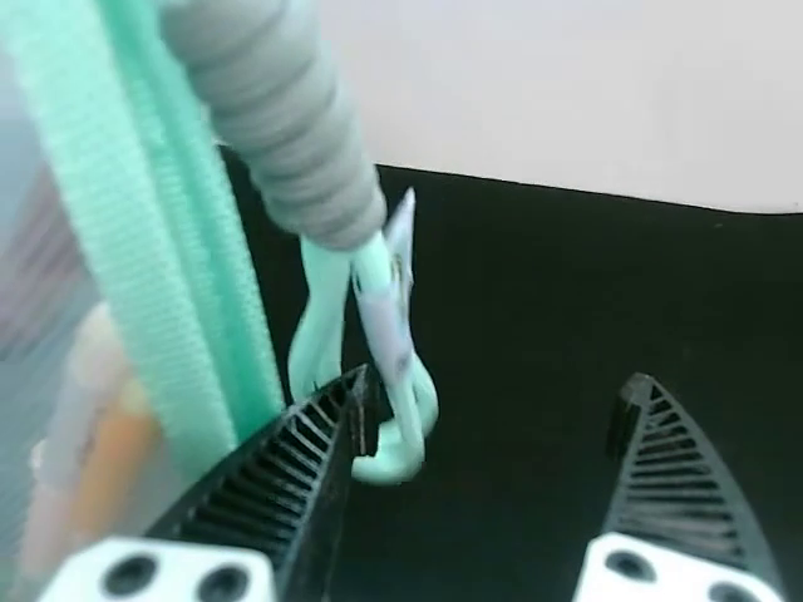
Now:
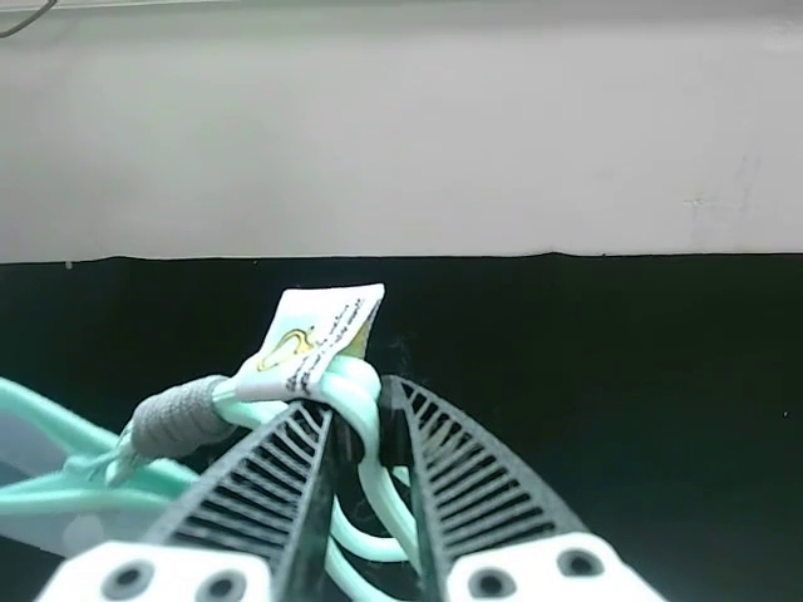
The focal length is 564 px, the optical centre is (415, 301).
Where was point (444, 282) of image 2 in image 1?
[612, 231]
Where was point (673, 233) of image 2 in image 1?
out of view
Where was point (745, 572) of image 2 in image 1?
out of view
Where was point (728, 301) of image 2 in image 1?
out of view
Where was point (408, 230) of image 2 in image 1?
[570, 144]
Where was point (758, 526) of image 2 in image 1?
out of view
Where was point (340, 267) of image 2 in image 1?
[455, 192]
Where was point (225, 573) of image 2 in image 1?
on the gripper
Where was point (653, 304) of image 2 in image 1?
out of view
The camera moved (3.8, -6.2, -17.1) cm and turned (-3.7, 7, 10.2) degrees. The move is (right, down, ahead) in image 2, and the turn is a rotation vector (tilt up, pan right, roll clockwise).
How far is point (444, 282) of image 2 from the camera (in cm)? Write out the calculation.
In image 1: (612, 231)
Lens distortion: small
With the camera's turn undone = (612, 231) rotated by (3.7, -7, -10.2) degrees = (522, 170)
Disparity in y = 170 − 282 = -112 px
Pixels from centre = 170 − 301 = -131 px
Depth = (focal length × move down − pixels from centre × move ahead) / disparity = (564 × (-6.2) − (-131) × (-17.1)) / (-112) = (-3496.8 − 2240.1) / (-112) = -5736.9 / (-112) = 51.2 cm
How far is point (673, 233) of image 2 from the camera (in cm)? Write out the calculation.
In image 1: out of view, so can't triangulate
Estimated depth ≈ 49.6 cm
